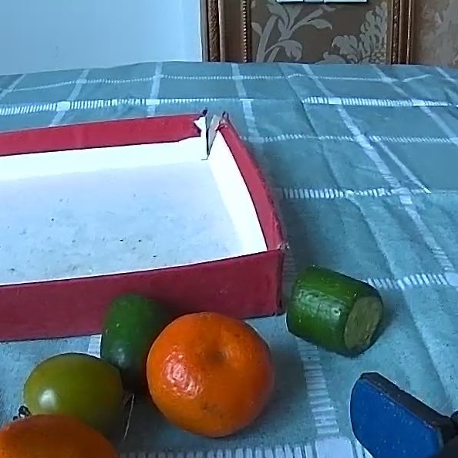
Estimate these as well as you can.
Rotate the picture so its right edge becomes the top. Is the cut green cylinder at pixel (335, 309) now above or below the dark green fruit at pixel (132, 328)?

Above.

If the dark green fruit at pixel (132, 328) were turned to face the cut green cylinder at pixel (335, 309), would it be facing to the left or right in the photo?

Right.

